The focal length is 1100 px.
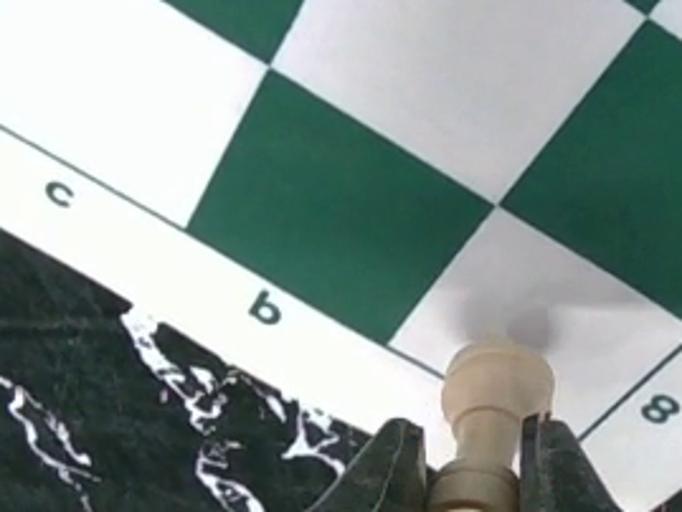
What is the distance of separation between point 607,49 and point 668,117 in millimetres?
13

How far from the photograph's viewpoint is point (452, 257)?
16.8 centimetres

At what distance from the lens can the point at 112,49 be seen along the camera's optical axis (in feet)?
0.538

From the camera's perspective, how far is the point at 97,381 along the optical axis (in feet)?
0.709

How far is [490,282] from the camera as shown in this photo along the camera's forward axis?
16.8cm

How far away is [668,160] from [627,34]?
1.9 cm

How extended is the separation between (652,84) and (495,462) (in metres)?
0.054

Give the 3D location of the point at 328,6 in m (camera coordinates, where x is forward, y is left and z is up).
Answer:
(0.148, 0.001, 0.032)

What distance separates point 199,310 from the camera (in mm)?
192

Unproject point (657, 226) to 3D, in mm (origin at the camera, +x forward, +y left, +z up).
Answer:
(152, -45, 4)

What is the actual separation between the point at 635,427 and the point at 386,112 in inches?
2.69

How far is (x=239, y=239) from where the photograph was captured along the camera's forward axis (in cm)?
17.9

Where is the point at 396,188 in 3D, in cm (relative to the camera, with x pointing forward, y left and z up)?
(16.3, -0.9, 1.0)

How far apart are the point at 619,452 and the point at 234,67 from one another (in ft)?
0.294

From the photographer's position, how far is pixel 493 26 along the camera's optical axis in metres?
0.141

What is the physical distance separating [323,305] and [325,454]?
0.040 metres

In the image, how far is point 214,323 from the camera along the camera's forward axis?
0.633 ft

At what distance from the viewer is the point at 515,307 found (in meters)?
0.170
